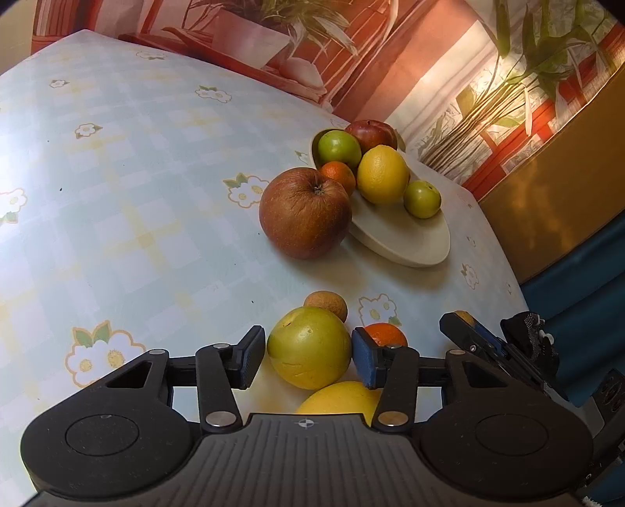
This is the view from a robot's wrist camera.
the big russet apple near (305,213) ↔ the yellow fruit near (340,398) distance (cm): 11
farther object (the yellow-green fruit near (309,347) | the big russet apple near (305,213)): big russet apple
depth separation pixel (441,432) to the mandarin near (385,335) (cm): 13
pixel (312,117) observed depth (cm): 38
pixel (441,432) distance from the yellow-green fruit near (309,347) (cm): 9
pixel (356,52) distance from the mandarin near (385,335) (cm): 49
